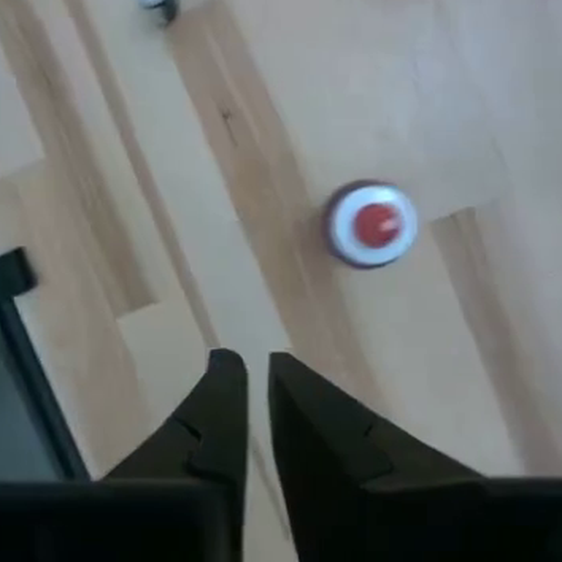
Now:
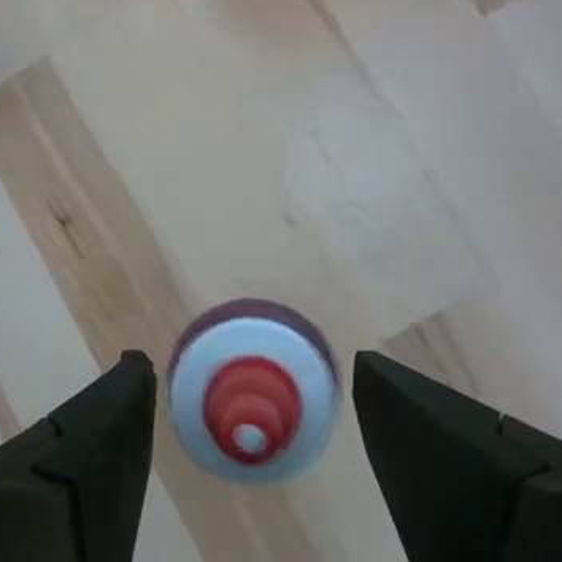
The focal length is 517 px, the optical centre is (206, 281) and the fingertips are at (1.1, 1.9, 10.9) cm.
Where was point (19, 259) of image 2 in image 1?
[193, 141]
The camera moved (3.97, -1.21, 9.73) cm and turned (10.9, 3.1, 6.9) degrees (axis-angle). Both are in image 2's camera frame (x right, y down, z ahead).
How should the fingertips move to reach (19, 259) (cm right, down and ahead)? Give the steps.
Same point in image 1: (193, 141)
Lens distortion: small
Corrected for the turn = (193, 141) rotated by (-10.9, -3.1, -6.9) degrees = (155, 246)
Shift in x = 155 - 19 = 136 px
Pixels from centre = 155 - 206 = -51 px
Depth = (focal length · move right - pixels from centre · move ahead) / shift = (517 · 3.97 - (-51) · 9.73) / 136 = (2052.49 - (-496.23)) / 136 = 2548.72 / 136 = 18.7 cm
Right of the camera = (x - centre x) · depth / focal length = (19 - 206) · 18.7 / 517 = -6.8 cm
Down from the camera = (y - centre y) · depth / focal length = (259 - 281) · 18.7 / 517 = -0.8 cm
Offset = (right, down, depth) - fingertips = (-6.8, -0.8, 18.7) - (1.1, 1.9, 10.9) = (-7.9, -2.7, 7.8) cm
Between the fingers? no
